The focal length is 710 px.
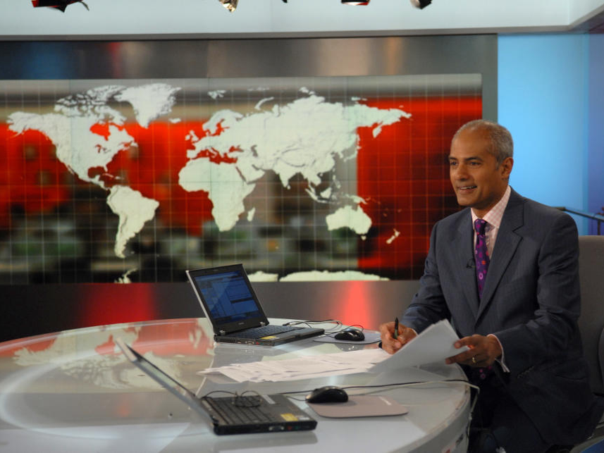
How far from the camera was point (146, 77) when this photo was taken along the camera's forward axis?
4689mm

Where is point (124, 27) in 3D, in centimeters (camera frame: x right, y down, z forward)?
(-117, -131, 466)

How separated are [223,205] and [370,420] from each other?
3483 millimetres

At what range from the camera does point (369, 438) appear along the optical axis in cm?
127

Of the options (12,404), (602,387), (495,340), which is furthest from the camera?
(602,387)

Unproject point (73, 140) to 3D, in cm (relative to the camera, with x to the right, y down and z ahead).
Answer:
(-153, -58, 472)

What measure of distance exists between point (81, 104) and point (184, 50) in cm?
78

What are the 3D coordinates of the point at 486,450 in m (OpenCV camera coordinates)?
(0.49, 0.60, 1.88)

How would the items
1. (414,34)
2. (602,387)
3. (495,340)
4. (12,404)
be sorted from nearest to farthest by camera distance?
(12,404), (495,340), (602,387), (414,34)

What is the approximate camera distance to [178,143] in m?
4.72

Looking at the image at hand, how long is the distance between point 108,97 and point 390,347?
3362mm

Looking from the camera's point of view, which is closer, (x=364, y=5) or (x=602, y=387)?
(x=602, y=387)

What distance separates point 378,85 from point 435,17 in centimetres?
57

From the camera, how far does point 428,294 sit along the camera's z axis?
229cm

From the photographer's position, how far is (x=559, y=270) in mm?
1959

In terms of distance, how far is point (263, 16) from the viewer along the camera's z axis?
465 cm

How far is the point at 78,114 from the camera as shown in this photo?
471cm

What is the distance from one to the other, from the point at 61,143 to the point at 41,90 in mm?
376

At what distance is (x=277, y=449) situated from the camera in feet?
4.01

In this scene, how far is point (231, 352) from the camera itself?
81.0 inches

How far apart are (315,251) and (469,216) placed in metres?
2.58

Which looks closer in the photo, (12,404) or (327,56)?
(12,404)

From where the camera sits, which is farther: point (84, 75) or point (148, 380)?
point (84, 75)
